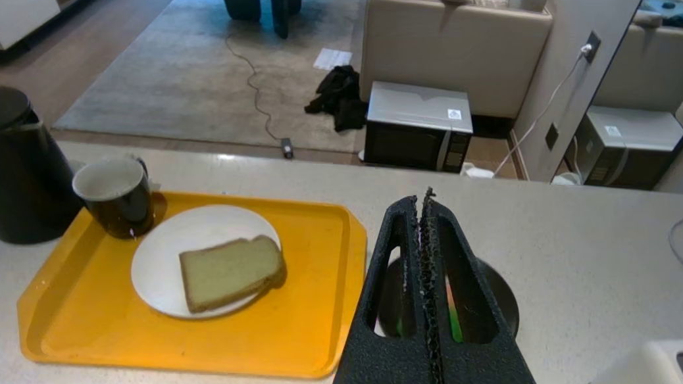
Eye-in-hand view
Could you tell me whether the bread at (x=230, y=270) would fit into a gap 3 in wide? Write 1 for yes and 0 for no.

0

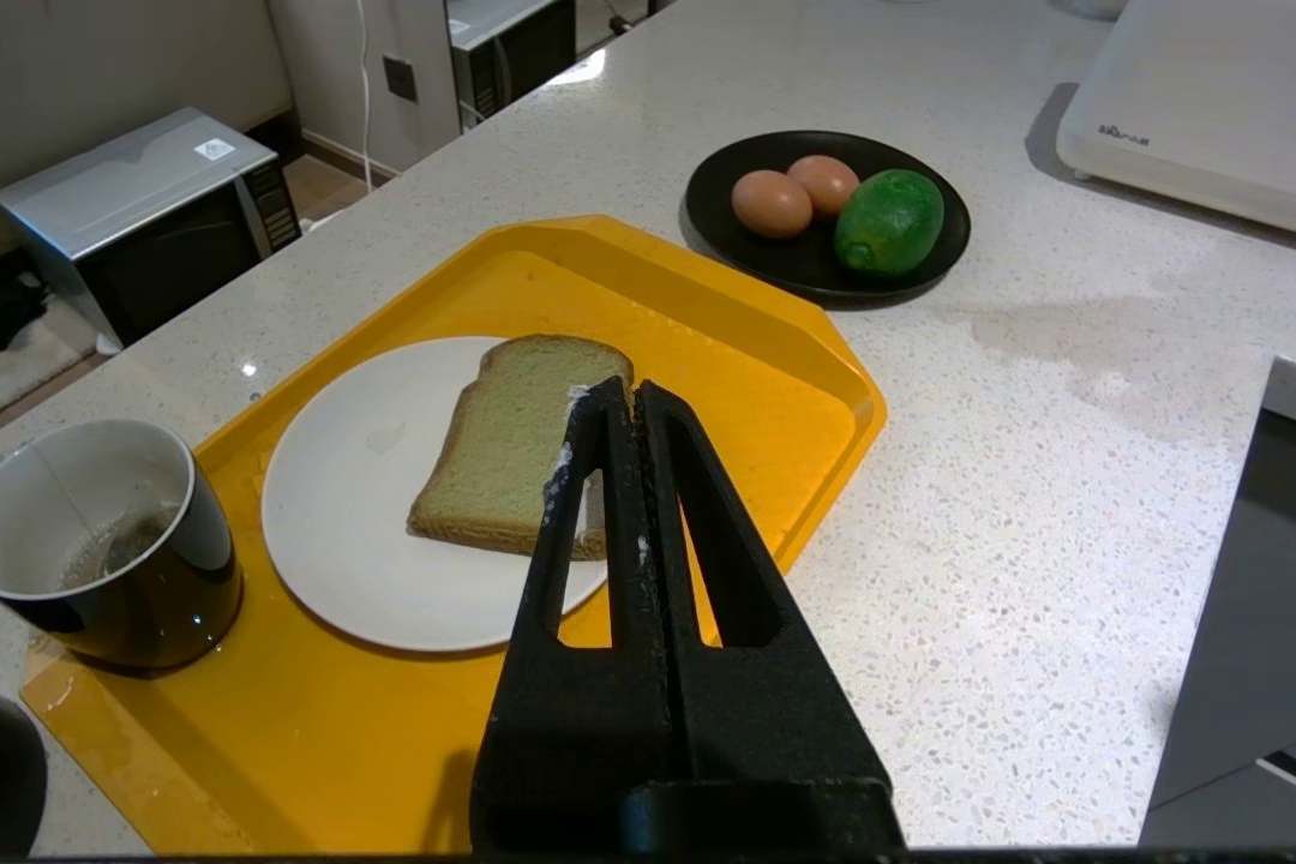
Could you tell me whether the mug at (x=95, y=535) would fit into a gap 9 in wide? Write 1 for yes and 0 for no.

1

